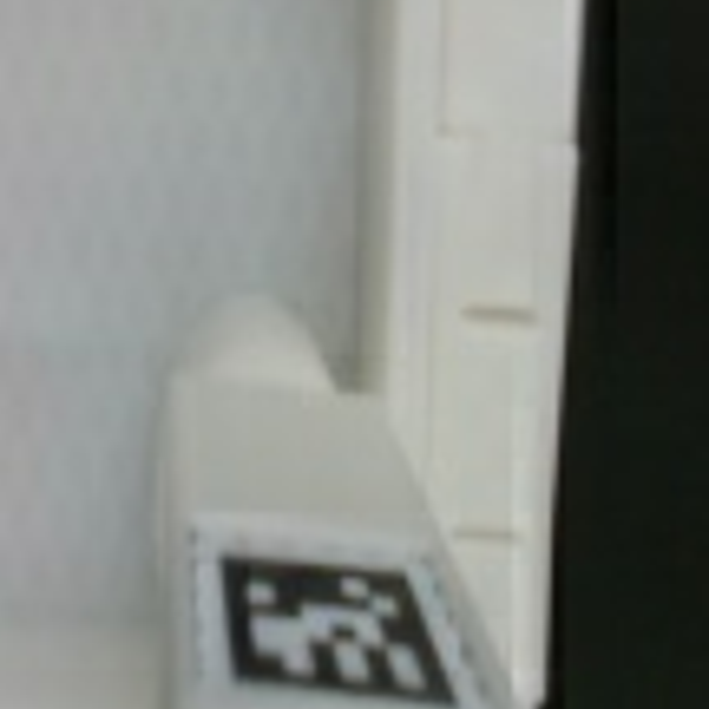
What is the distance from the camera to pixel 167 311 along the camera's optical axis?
0.177 m

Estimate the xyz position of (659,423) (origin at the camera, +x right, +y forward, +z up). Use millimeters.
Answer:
(56, 199, -7)

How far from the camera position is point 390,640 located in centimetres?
10.2

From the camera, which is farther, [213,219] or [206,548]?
[213,219]

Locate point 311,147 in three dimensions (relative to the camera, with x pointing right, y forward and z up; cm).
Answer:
(-0.7, 17.9, 2.0)

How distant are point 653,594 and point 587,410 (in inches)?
0.99

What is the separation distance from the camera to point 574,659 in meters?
0.202

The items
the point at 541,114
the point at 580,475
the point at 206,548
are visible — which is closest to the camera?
the point at 206,548

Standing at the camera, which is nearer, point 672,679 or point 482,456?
point 482,456

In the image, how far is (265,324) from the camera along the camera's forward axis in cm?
17.4

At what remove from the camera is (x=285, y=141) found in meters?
0.178

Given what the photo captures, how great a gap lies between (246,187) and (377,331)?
28mm

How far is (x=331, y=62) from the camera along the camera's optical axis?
17.7 centimetres

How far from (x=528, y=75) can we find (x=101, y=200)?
0.071 meters

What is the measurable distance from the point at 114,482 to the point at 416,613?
0.088m

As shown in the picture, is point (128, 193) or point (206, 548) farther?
point (128, 193)

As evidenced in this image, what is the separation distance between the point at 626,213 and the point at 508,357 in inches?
1.55

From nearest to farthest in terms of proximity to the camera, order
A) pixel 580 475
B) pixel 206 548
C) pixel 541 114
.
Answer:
pixel 206 548, pixel 541 114, pixel 580 475

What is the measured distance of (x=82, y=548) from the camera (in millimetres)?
179

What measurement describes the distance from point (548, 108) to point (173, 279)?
0.064 meters

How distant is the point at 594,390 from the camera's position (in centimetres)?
19.5

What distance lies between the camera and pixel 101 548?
18.0 centimetres

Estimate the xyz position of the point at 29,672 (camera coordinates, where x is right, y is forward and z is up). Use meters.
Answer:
(-0.053, 0.166, -0.029)
